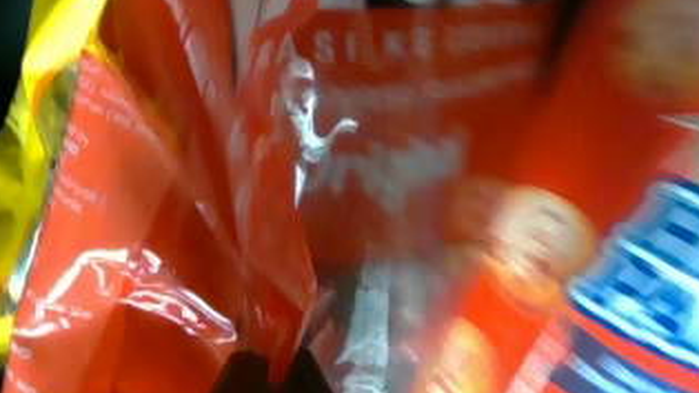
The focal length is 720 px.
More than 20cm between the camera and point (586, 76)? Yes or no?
No.

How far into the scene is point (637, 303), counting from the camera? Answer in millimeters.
The camera is 126mm from point (637, 303).

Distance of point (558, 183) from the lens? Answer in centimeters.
I'd estimate 12.6cm.

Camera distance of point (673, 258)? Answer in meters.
It's roughly 0.122m from the lens.

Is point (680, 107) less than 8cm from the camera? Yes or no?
No.

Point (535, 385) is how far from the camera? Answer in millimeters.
133mm from the camera.

